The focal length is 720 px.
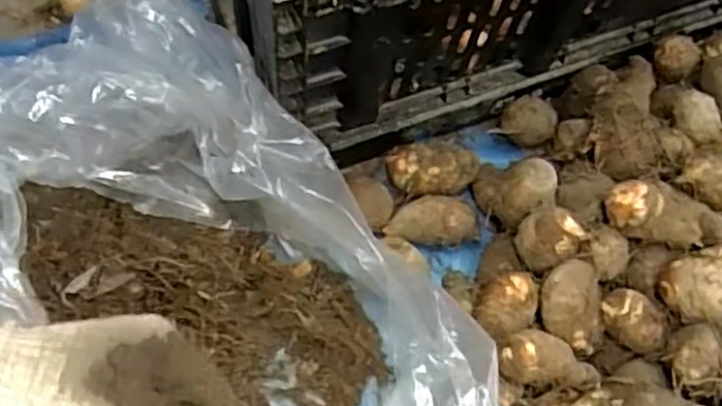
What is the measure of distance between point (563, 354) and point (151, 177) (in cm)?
28.7

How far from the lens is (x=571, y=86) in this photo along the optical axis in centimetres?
55.1

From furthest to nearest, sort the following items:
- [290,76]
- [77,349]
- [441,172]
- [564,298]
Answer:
[441,172]
[564,298]
[290,76]
[77,349]

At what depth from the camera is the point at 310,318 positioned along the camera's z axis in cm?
46.9

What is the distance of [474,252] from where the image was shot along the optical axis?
1.695 feet

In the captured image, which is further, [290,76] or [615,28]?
[615,28]

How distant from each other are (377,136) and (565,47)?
15.6 centimetres

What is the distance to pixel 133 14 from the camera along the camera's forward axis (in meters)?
0.48

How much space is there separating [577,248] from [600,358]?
7.2cm

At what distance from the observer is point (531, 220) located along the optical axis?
45.9 centimetres

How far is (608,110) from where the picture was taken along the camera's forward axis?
19.87 inches

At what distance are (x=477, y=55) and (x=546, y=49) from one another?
0.198 ft

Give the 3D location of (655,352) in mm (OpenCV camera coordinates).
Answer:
(179, 91, 425)

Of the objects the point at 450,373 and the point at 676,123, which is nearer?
the point at 450,373

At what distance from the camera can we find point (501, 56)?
517 millimetres

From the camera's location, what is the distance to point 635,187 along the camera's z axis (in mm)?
439

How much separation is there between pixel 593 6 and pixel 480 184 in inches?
5.78

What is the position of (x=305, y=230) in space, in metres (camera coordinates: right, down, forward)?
(-0.035, 0.018, 0.467)

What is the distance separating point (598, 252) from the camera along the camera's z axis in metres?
0.44

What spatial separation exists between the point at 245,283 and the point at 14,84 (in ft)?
0.63

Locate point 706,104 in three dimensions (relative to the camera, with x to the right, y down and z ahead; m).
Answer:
(0.252, -0.072, 0.512)

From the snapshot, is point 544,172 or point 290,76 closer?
point 290,76

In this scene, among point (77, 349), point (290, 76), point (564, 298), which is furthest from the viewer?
point (564, 298)
